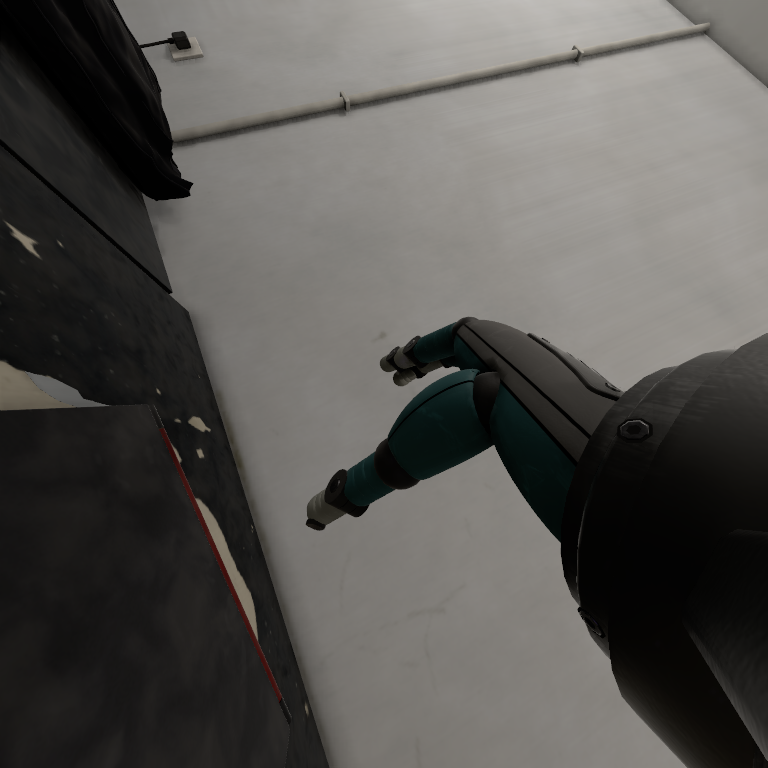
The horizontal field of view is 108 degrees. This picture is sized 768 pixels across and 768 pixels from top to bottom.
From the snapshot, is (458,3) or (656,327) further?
(458,3)

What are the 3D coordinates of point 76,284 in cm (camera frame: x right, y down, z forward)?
(-33.5, -10.8, 29.9)

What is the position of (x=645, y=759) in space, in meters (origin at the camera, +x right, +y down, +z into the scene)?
(0.405, 0.582, 0.426)

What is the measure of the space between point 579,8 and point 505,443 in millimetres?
1894

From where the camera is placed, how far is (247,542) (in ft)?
1.40

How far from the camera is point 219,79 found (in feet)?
2.59

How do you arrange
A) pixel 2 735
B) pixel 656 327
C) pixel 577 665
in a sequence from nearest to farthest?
pixel 2 735, pixel 577 665, pixel 656 327

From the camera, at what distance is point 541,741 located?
1.387 ft

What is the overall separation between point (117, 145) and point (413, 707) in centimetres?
104.8

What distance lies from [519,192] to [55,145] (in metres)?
0.92

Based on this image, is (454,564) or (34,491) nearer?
(34,491)

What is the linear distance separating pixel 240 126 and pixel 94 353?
79.1cm

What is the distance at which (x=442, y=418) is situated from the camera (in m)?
0.08

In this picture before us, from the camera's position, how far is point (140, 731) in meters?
0.16

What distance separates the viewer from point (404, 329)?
606 mm

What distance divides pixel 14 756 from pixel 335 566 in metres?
0.39

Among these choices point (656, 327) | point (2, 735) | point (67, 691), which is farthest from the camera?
point (656, 327)

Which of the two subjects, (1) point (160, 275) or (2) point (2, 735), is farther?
(1) point (160, 275)

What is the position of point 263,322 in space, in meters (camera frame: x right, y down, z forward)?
(-0.257, -0.131, 0.586)

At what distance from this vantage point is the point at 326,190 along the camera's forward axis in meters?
0.70

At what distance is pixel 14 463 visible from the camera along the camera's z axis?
157mm

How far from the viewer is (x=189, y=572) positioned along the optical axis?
25.1cm

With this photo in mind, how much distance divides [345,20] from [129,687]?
1584 mm
